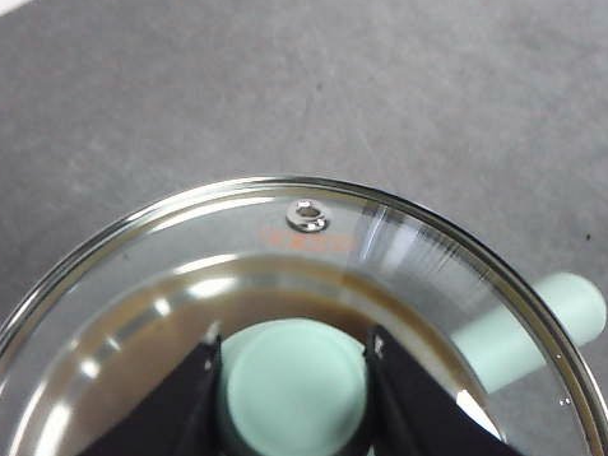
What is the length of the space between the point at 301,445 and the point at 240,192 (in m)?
0.094

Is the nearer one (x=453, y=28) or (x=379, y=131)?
(x=379, y=131)

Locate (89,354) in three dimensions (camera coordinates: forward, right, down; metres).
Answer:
(0.149, -0.055, 0.033)

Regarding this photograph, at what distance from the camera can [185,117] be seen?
0.469 meters

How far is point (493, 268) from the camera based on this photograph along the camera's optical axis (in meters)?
0.168

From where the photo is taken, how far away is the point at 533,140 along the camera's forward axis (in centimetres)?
47.8

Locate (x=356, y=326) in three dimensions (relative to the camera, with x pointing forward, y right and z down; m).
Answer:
(0.159, 0.014, 0.027)

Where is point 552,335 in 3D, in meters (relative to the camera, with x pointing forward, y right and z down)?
(0.158, 0.067, 0.029)

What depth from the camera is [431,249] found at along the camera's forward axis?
17.2cm

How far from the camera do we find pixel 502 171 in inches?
17.94

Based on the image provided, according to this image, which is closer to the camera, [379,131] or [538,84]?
[379,131]

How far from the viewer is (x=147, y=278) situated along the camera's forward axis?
16.2cm

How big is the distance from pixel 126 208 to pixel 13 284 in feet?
0.288

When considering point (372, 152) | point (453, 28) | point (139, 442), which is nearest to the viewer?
point (139, 442)

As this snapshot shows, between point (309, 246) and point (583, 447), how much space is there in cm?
8.6

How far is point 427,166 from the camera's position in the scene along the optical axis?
0.455 metres

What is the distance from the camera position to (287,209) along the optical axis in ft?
0.580

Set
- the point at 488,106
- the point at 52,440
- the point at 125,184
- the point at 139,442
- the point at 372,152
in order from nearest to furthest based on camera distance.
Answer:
the point at 139,442
the point at 52,440
the point at 125,184
the point at 372,152
the point at 488,106

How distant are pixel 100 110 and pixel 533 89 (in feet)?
1.224

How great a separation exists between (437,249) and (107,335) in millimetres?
96

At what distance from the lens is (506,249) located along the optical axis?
0.413 metres

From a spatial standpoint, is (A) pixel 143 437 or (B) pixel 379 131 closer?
(A) pixel 143 437
